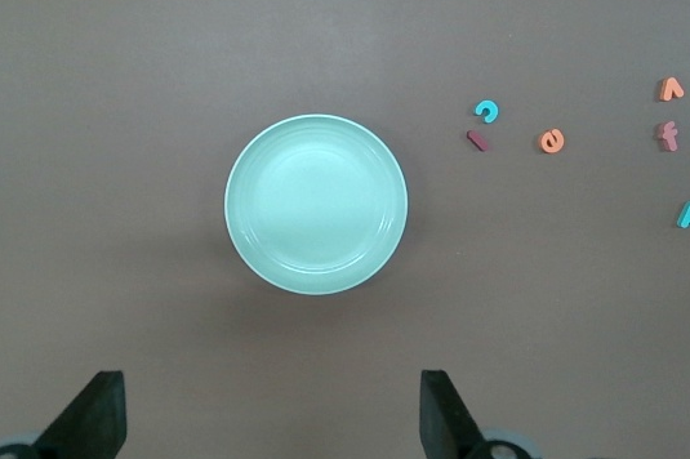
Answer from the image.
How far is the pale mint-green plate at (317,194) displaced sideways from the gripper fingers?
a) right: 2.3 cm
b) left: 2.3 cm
a
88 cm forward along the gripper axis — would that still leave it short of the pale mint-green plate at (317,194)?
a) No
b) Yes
a
